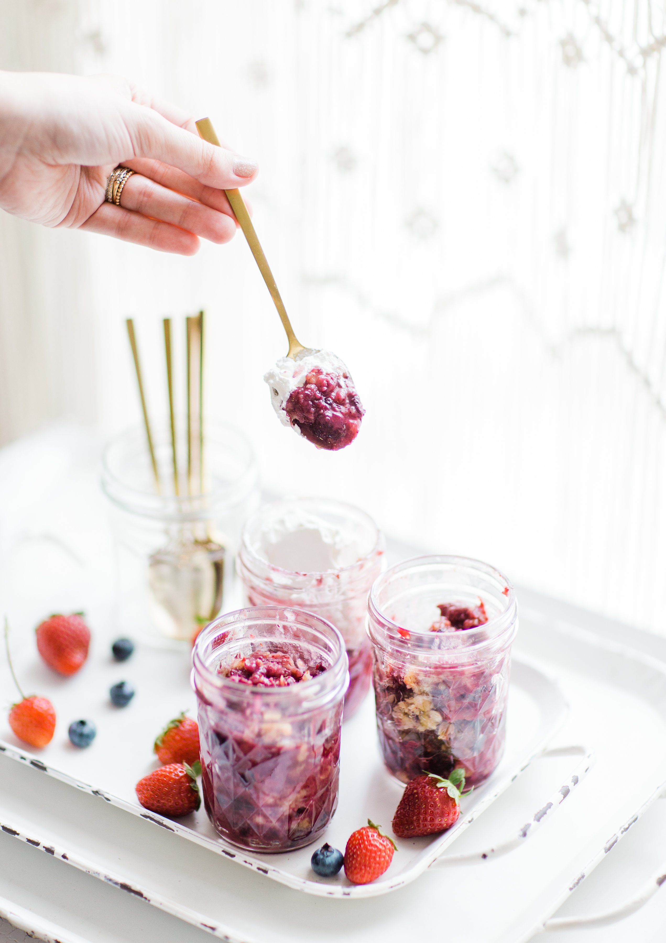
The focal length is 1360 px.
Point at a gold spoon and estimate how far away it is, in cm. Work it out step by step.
Position in the image: (256, 248)
Endpoints: (201, 118), (299, 357)
Size in pixels = sqrt((299 - 201)^2 + (357 - 118)^2) = 258 px
True size: about 12.4 cm
Depth = focal length * true size / size in pixels = 1360 * 12.4 / 258 = 65.4 cm
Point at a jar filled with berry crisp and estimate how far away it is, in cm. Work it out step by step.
Position in the image: (271, 724)
Endpoints: (269, 607), (271, 850)
Size in pixels = sqrt((271 - 269)^2 + (850 - 607)^2) = 243 px
True size: about 10.7 cm
Depth = focal length * true size / size in pixels = 1360 * 10.7 / 243 = 59.9 cm
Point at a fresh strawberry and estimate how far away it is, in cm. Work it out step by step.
Position in the image: (429, 804)
Endpoints: (395, 834), (464, 774)
Size in pixels = sqrt((464 - 395)^2 + (834 - 774)^2) = 91 px
True size: about 4.1 cm
Depth = focal length * true size / size in pixels = 1360 * 4.1 / 91 = 61.3 cm
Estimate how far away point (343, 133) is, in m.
0.785
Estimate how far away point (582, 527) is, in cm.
83.2
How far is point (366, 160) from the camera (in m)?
0.786
